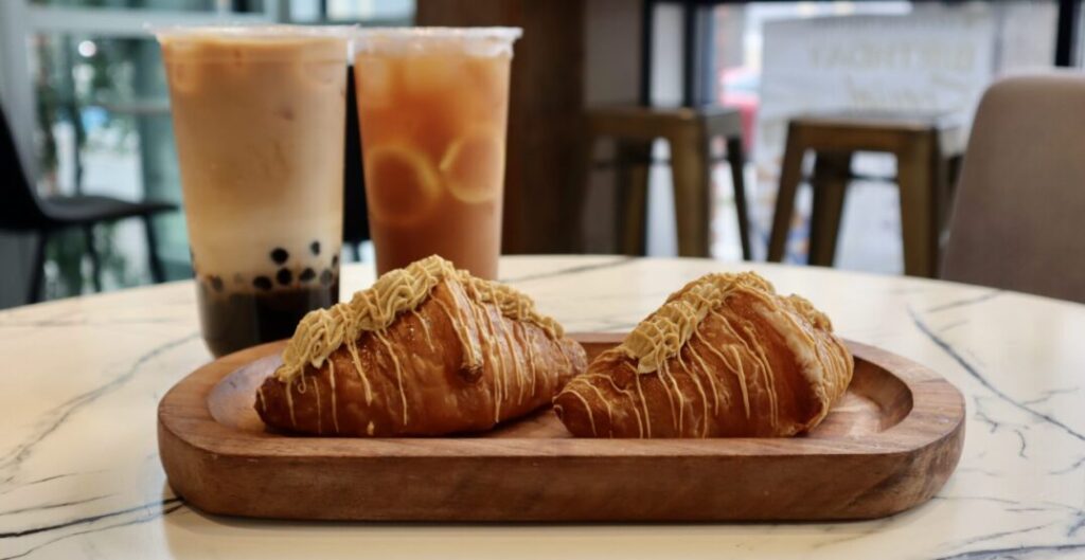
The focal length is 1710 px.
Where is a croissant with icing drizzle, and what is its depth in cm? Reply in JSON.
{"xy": [418, 360], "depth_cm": 70.0}
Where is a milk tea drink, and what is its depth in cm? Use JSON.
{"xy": [261, 173], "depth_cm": 86.3}
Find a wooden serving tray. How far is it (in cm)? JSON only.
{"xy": [566, 470], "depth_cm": 64.5}
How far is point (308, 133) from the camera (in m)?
0.873
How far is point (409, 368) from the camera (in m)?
0.699
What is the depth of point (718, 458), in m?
0.644
